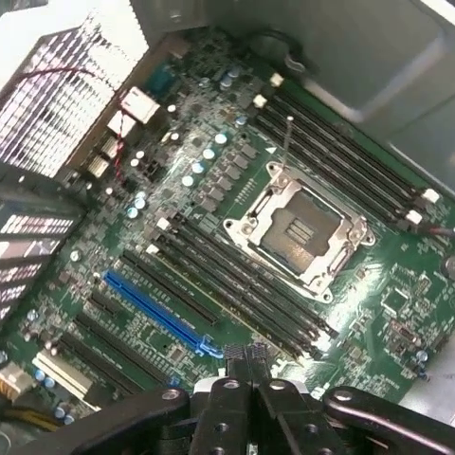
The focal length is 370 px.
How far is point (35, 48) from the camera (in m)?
0.147
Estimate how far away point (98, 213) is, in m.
0.296
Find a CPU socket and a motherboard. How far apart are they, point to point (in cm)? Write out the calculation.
CPU socket: pixel (297, 229), depth: about 29.1 cm
Motherboard: pixel (253, 222), depth: about 29.1 cm
Gap across the image: about 3.4 cm
Depth gap = 29.1 - 29.1 = 0.0 cm
Straight-line distance = sqrt(gap across the image^2 + depth gap^2) = sqrt(3.4^2 + 0.0^2) = 3.4 cm
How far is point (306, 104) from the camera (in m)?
0.289
